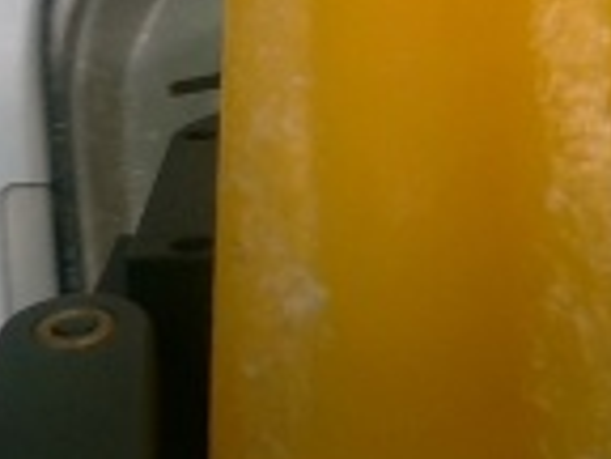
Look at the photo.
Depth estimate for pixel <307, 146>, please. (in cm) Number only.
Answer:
7.4
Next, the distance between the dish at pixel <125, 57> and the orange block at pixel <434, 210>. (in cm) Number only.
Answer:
9.0
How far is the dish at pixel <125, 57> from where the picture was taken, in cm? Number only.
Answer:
14.9
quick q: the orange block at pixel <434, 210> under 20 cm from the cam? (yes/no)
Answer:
yes
